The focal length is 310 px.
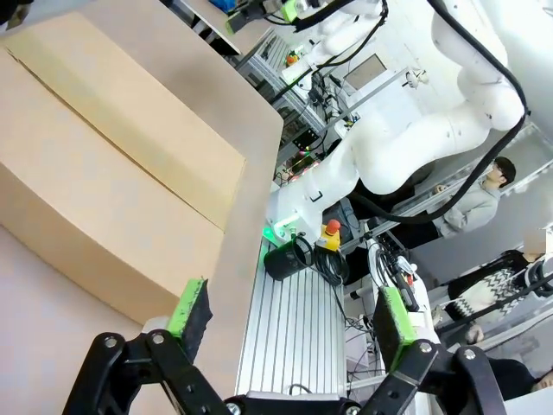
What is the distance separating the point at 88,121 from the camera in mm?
269

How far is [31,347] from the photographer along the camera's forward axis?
21.0cm

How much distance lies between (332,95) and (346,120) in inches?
12.56

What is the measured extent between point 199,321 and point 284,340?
24.77 inches

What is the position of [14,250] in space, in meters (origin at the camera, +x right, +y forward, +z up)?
(-0.271, 0.239, -0.039)

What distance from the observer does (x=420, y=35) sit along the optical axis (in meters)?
2.602

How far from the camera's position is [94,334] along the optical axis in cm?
27.2

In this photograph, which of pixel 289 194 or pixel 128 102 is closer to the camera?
pixel 128 102

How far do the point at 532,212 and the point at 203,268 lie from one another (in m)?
3.441

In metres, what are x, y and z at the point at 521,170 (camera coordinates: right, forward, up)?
(2.719, 2.726, 0.461)

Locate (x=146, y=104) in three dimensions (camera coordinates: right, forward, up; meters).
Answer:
(-0.161, 0.348, 0.133)

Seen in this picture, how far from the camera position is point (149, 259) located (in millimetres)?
258

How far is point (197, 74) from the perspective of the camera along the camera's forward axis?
682 millimetres

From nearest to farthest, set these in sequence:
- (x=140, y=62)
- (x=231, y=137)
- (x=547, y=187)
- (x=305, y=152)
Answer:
1. (x=140, y=62)
2. (x=231, y=137)
3. (x=305, y=152)
4. (x=547, y=187)

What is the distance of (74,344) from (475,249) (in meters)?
3.515

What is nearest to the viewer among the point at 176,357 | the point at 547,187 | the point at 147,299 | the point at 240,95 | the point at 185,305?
the point at 176,357

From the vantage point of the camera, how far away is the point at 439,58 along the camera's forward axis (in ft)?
8.918

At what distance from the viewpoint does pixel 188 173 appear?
35.1 cm

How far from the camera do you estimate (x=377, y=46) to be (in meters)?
2.771

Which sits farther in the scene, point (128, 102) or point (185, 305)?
point (128, 102)

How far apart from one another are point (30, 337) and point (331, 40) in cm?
175.9

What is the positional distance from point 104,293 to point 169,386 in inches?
10.21

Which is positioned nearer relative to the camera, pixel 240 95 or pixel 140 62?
pixel 140 62
